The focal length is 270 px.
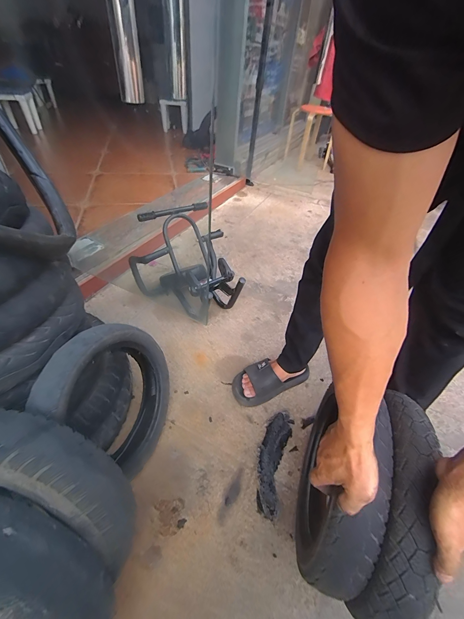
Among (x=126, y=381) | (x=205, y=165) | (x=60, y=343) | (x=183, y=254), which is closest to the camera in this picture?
(x=60, y=343)

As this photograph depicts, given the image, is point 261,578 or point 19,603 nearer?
point 19,603

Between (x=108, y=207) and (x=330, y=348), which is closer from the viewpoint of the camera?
(x=330, y=348)

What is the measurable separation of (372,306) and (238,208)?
1.562 m

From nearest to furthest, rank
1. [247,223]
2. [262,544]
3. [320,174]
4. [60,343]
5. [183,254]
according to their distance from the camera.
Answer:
[60,343] < [262,544] < [183,254] < [247,223] < [320,174]

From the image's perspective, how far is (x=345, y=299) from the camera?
260 mm

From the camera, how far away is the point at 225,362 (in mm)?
878

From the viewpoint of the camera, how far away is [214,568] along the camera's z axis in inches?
20.83

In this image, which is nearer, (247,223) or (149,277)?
(149,277)

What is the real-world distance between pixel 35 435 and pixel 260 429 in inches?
20.86

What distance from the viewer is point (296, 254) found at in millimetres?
1366

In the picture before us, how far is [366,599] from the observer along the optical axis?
0.358 metres

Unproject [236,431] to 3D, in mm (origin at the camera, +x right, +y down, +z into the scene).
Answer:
(13, 334, 726)

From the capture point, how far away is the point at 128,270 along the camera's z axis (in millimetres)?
1132

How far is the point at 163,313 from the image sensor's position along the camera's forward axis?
101.6cm

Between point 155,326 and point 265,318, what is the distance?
16.17 inches

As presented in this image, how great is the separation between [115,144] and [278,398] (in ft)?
7.792

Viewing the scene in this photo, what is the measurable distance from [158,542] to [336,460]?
46.1 cm

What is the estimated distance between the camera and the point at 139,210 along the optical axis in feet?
4.511

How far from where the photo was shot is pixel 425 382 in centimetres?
61.0

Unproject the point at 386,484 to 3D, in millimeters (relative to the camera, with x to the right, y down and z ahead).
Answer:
(208, 235, 357)

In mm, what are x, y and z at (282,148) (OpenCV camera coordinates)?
(466, -1485, 2457)

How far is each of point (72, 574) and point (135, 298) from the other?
85.8 centimetres
